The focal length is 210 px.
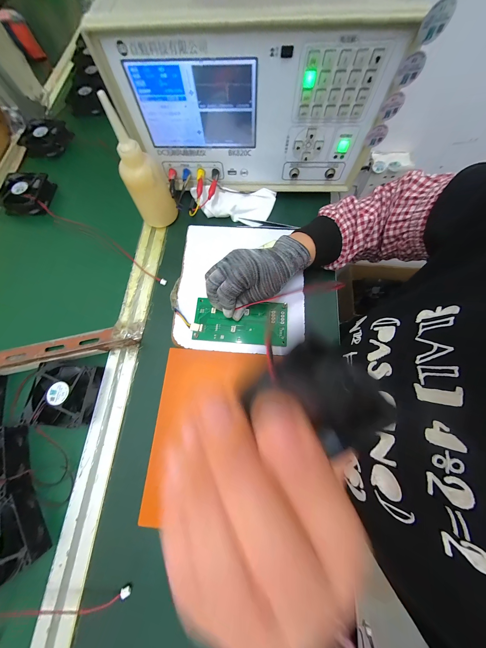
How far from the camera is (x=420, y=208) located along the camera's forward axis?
247 mm

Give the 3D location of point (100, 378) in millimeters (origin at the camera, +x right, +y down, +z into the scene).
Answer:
(-208, 80, 302)

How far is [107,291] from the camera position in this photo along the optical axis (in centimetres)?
49.8

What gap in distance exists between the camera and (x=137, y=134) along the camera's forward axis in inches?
11.93

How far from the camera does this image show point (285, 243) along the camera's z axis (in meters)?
0.28

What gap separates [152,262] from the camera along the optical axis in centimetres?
36.0

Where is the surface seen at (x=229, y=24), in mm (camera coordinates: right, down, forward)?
(-13, -300, 207)

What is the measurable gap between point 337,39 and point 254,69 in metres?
0.09

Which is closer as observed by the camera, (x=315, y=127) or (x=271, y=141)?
(x=315, y=127)

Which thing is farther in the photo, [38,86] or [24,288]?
[38,86]

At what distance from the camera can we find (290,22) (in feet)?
0.67

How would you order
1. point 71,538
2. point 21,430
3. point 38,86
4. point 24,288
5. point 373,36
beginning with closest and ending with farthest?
point 373,36 < point 71,538 < point 21,430 < point 24,288 < point 38,86

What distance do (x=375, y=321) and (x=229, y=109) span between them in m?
0.33

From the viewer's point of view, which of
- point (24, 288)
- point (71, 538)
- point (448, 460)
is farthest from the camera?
point (24, 288)

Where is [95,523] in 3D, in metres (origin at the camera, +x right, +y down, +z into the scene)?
(-0.180, 0.242, 0.251)

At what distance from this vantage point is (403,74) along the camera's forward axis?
0.23m

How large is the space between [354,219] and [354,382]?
22.7cm

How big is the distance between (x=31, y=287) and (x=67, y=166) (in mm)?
273

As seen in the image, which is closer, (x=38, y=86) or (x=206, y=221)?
(x=206, y=221)

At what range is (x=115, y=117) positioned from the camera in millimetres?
247

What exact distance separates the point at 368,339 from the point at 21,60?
2.878 ft

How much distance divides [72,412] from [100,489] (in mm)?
105

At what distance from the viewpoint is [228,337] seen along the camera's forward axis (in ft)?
0.98
